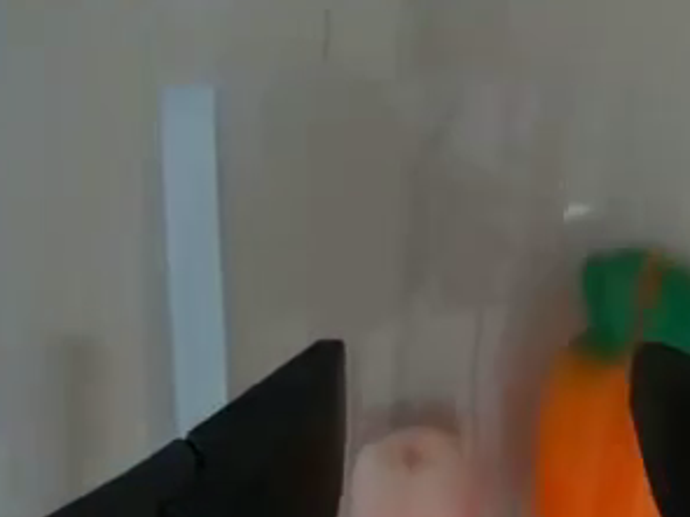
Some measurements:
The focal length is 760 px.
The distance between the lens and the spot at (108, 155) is 17.7 centimeters.
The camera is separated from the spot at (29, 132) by 17.6 centimeters.
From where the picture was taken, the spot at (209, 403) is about 18.7 centimeters away.
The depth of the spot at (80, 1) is 17.1 centimeters.
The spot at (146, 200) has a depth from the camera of 17.9 centimeters.
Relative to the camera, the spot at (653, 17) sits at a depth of 17.2 centimeters.
